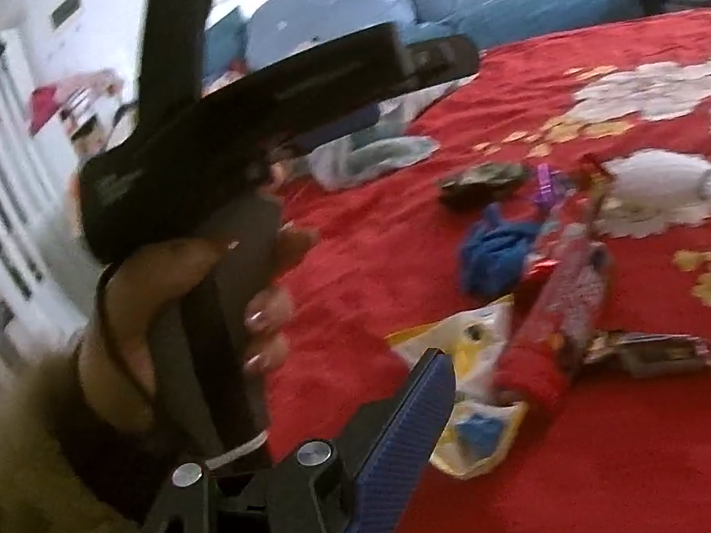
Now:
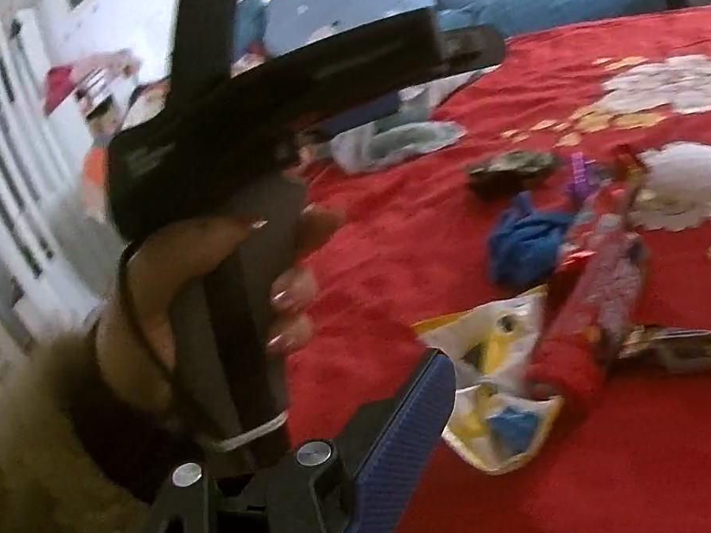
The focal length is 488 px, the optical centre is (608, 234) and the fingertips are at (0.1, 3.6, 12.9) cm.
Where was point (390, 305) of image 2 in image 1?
[366, 318]
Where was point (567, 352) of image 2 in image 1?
[531, 360]
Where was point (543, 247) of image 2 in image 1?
[510, 257]
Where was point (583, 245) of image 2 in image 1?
[548, 254]
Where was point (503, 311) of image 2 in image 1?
[470, 321]
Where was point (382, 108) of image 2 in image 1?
[354, 124]
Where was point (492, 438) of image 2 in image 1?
[459, 444]
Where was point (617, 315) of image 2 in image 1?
[580, 322]
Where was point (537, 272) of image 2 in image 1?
[504, 282]
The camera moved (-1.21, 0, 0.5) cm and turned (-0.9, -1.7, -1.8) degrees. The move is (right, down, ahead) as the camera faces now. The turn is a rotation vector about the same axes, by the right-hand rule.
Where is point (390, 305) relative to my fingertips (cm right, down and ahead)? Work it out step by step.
In image 1: (366, 318)
Lens distortion: too large to triangulate
Estimated depth ≈ 29.0 cm
Right of the camera ≈ -14.1 cm
Down from the camera ≈ 4.6 cm
From the fingertips = (right, down, depth) − fingertips = (-14.1, 4.6, 29.0) − (0.1, 3.6, 12.9) = (-14.2, 1.0, 16.1) cm
Would the fingertips close on that exact spot? no
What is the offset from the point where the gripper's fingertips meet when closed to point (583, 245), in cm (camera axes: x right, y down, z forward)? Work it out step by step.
In image 1: (548, 254)
Lens distortion: small
Without the rotation = (548, 254) rotated by (0.9, 1.7, 1.8) degrees = (562, 245)
Disparity in x = 562 − 583 = -21 px
Pixels from centre = 562 − 608 = -46 px
Depth = (focal length × move right − pixels from centre × move ahead) / disparity = (488 × (-1.21) − (-46) × 0.5) / (-21) = (-590.48 − (-23)) / (-21) = -567.48 / (-21) = 27.0 cm
Right of the camera = (x − centre x) × depth / focal length = (583 − 608) × 27.0 / 488 = -1.4 cm
Down from the camera = (y − centre y) × depth / focal length = (245 − 234) × 27.0 / 488 = 0.6 cm
From the fingertips = (right, down, depth) − fingertips = (-1.4, 0.6, 27.0) − (0.1, 3.6, 12.9) = (-1.5, -3.0, 14.1) cm
Would the fingertips close on that exact spot? no
